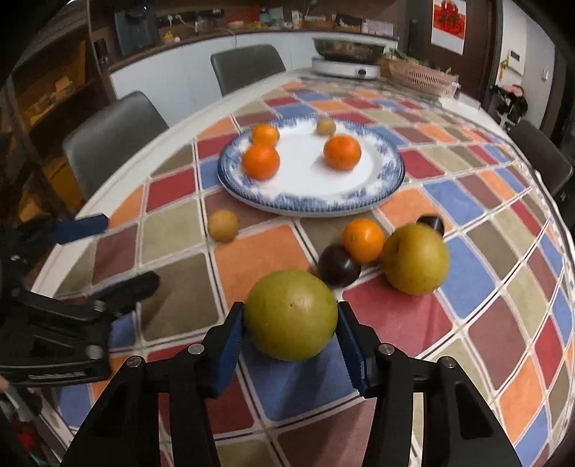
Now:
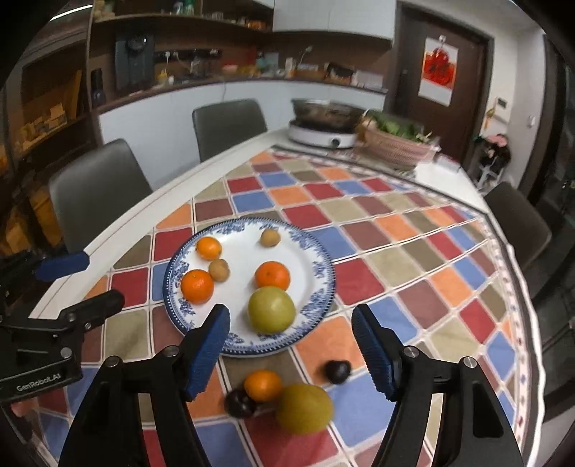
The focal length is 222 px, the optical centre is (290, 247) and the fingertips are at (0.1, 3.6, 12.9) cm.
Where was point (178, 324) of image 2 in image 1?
[241, 194]
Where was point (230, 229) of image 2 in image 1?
[282, 124]
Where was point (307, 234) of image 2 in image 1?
[361, 125]
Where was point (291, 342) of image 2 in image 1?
[378, 199]
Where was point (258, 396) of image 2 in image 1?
[361, 253]
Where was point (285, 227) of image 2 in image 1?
[339, 121]
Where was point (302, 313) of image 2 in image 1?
[380, 178]
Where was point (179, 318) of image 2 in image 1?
[241, 190]
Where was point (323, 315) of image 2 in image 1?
[400, 182]
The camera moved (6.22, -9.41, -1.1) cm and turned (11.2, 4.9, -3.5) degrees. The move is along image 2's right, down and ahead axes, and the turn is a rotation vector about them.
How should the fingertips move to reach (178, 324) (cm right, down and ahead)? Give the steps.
Match in image 1: (241, 194)
Lens distortion: too large to triangulate
Depth by eye ≈ 20.5 cm
Right of the camera ≈ -12.0 cm
Down from the camera ≈ 8.2 cm
Offset = (right, down, depth) − fingertips = (-12.0, 8.2, 20.5) − (0.1, 3.6, 12.9) = (-12.1, 4.6, 7.6) cm
Between the fingers? no
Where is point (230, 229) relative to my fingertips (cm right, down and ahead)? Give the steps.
Match in image 1: (282, 124)
Lens distortion: too large to triangulate
Depth by eye ≈ 33.0 cm
Right of the camera ≈ -9.2 cm
Down from the camera ≈ -2.9 cm
Offset = (right, down, depth) − fingertips = (-9.2, -2.9, 33.0) − (0.1, 3.6, 12.9) = (-9.3, -6.5, 20.1) cm
Between the fingers? no
